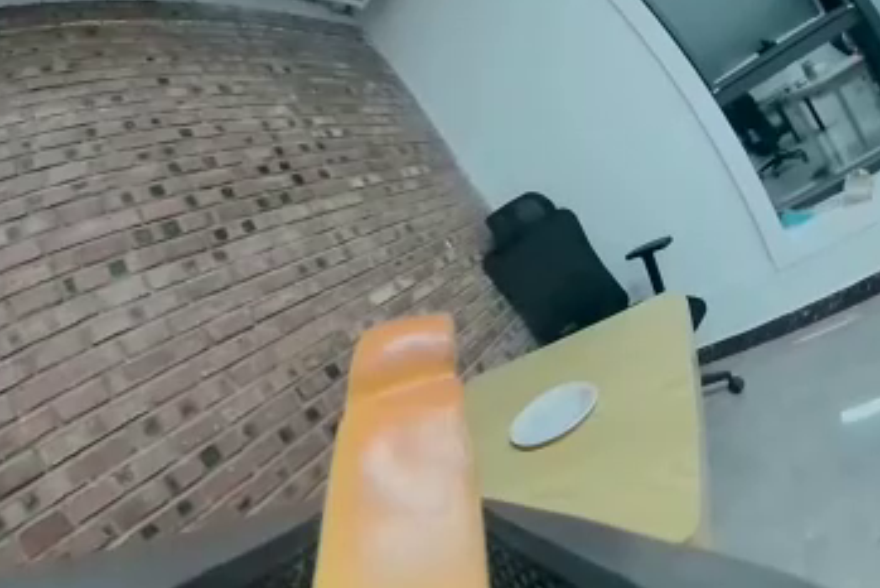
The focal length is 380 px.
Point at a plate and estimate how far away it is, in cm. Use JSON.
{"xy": [563, 410], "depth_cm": 56.7}
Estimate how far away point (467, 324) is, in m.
1.479
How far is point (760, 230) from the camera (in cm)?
126.5
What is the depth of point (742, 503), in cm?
89.5
